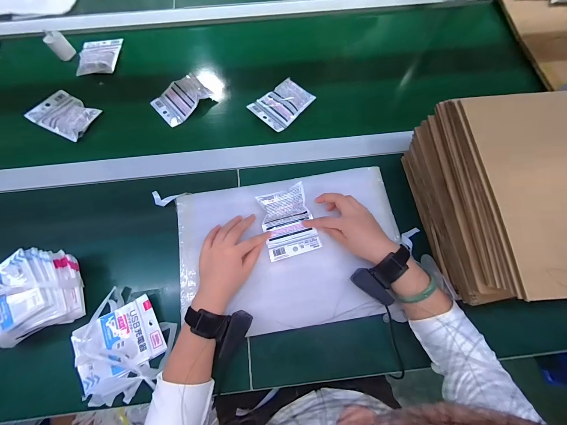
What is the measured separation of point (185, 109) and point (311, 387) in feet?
2.10

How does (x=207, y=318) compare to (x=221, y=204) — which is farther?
(x=221, y=204)

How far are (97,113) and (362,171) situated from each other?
59.9cm

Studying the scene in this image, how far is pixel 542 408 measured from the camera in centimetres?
102.9

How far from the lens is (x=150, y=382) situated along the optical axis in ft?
1.27

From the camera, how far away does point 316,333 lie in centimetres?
47.3

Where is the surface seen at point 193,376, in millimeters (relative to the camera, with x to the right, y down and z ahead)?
(-137, 250, 371)

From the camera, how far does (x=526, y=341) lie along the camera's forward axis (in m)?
0.47

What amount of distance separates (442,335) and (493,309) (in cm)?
22.5

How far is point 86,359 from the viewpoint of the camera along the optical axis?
1.302 ft

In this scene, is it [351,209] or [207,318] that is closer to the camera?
[207,318]

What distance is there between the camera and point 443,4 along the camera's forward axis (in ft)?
2.27

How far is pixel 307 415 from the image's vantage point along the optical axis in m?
0.40

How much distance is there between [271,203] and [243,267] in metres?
0.12

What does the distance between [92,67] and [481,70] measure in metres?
1.04

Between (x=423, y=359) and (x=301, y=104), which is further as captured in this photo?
(x=301, y=104)

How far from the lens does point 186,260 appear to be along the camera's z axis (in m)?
0.45

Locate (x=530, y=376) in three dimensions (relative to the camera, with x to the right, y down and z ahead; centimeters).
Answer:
(103.9, 69.1, 102.5)

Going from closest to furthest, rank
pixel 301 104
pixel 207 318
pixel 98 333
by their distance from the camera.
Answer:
pixel 207 318, pixel 98 333, pixel 301 104

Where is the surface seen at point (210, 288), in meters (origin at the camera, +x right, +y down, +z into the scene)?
(-0.115, 0.119, 0.385)

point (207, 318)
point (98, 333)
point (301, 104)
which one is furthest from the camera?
point (301, 104)

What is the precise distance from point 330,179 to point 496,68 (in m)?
0.62

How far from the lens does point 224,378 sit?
0.39m
